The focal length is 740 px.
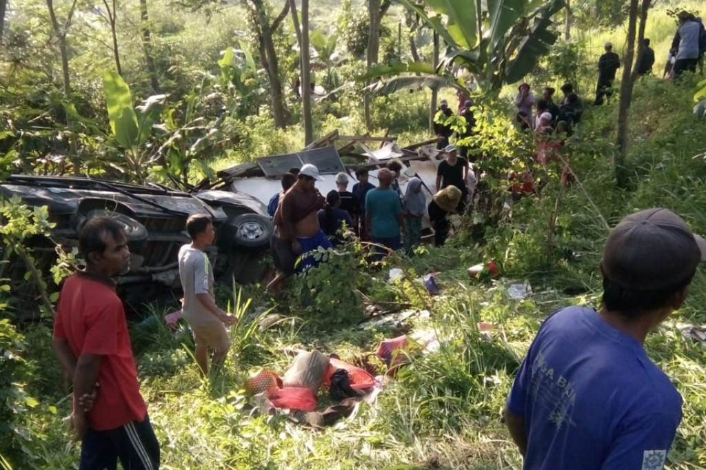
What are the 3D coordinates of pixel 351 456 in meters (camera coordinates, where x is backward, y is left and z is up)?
(-4.29, 0.01, -1.29)

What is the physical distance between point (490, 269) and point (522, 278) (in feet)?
1.13

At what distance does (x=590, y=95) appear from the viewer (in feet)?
51.8

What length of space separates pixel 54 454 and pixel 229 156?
1406 cm

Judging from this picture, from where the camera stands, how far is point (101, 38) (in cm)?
2662

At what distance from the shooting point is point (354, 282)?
6809mm

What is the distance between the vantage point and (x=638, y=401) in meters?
1.63

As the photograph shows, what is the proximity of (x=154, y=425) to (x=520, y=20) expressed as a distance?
27.4ft

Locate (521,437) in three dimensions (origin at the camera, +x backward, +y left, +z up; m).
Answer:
(-2.17, -0.50, -0.60)

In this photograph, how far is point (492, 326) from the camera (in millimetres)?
5430

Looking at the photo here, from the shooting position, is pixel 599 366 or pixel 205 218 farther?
pixel 205 218

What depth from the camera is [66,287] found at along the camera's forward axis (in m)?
3.19

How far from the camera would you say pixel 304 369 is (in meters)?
5.33

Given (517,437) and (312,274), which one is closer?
(517,437)

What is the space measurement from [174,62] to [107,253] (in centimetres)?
2570

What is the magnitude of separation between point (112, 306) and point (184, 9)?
50.7 ft

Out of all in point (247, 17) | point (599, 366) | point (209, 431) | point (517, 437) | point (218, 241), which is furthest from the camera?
point (247, 17)

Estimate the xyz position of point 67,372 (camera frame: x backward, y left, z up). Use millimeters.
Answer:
(-3258, 1259, -608)

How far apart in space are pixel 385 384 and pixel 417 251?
2476 mm

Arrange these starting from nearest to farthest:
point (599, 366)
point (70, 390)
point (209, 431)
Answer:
point (599, 366) → point (209, 431) → point (70, 390)

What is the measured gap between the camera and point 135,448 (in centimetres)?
324

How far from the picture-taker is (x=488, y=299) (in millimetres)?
6344
